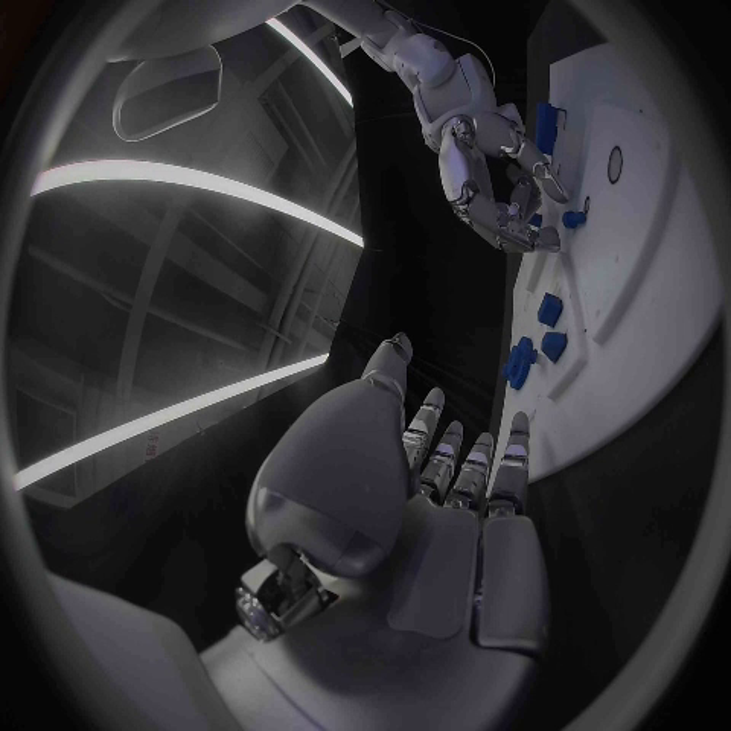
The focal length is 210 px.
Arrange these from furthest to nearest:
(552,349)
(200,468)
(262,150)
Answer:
(262,150)
(200,468)
(552,349)

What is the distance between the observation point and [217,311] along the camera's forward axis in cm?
188.6

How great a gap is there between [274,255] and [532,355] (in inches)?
114.00

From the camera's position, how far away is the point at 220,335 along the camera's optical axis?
1995 millimetres

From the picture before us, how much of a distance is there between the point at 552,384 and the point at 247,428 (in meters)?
1.15

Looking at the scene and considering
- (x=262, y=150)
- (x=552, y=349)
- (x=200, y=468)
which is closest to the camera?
(x=552, y=349)

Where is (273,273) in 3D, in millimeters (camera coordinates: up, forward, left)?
(993, 2495, 1256)

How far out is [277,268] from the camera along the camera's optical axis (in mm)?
2543

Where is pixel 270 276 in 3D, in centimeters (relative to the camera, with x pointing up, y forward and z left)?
(95.0, 246.5, 128.3)

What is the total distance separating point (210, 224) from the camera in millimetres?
1533

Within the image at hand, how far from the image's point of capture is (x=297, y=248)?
2.74 metres

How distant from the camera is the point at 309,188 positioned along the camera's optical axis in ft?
8.31

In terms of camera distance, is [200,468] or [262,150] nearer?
[200,468]

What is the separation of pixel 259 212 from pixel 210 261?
765mm

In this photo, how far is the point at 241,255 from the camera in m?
1.98

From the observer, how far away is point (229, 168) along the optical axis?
4.794ft

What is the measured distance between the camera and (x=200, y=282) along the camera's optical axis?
5.300ft

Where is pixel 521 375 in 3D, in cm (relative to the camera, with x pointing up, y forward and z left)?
(-0.9, 21.2, -18.8)

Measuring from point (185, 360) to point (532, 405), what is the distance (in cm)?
251.5

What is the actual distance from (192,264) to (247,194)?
2.836 ft

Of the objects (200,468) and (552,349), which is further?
(200,468)

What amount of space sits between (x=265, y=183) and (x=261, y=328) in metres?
1.48
